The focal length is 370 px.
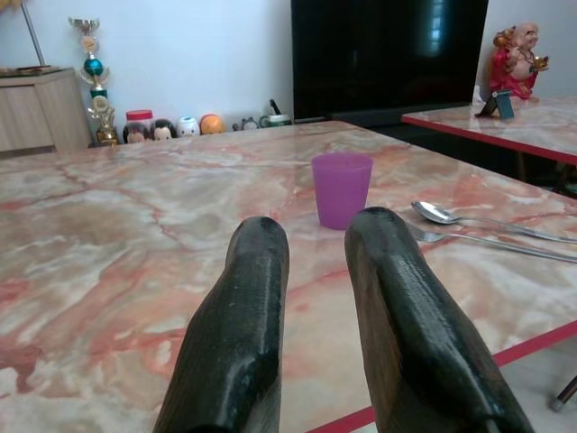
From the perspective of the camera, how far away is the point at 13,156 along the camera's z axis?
3.080 ft

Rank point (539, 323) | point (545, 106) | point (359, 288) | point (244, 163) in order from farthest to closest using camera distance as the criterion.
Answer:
point (545, 106) → point (244, 163) → point (539, 323) → point (359, 288)

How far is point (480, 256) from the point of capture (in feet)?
1.279

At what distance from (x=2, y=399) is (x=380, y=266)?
304 mm

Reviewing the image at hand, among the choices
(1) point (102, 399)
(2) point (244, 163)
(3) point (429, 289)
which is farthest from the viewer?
(2) point (244, 163)

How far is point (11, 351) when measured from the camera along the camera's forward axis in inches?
11.53

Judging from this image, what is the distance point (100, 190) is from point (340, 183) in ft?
1.427

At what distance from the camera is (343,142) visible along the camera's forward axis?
0.869 meters

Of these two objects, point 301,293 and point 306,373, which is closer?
point 306,373

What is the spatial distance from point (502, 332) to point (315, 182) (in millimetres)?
245

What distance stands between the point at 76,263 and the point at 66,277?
0.027 metres

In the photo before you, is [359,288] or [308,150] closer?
[359,288]

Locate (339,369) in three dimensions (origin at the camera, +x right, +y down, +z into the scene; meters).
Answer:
(0.034, 0.111, 0.265)

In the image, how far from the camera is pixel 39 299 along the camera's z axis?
1.160 ft

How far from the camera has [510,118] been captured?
3.416 feet

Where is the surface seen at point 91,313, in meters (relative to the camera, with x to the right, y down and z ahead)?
(-0.183, 0.088, 0.331)

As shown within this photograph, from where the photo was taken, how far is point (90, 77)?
1.384m

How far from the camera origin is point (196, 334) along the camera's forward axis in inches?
2.45

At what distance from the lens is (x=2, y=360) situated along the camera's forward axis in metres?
0.284

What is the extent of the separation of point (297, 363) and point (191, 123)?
1416 mm

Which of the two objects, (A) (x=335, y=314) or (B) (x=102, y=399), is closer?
(B) (x=102, y=399)

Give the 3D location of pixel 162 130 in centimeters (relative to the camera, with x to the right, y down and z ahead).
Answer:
(-52.6, -34.9, 147.7)

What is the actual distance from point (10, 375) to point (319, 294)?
249 millimetres
